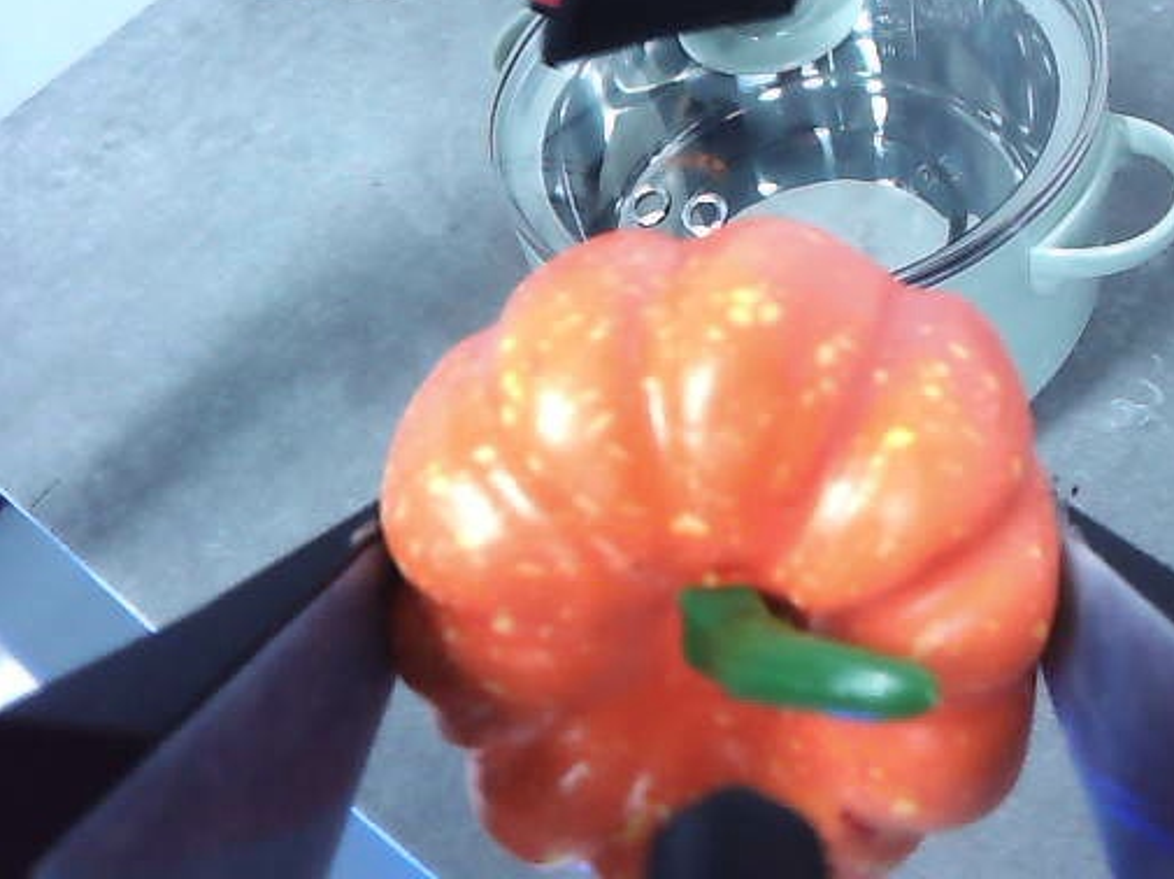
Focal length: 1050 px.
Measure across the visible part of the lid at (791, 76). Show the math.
Real span ≈ 24.5 cm
Endpoints: (507, 58), (1103, 96)
Apparent span = √((1103 − 507)² + (96 − 58)²) = 597 px
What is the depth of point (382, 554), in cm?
12.4
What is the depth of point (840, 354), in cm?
10.6
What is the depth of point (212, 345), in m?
0.580
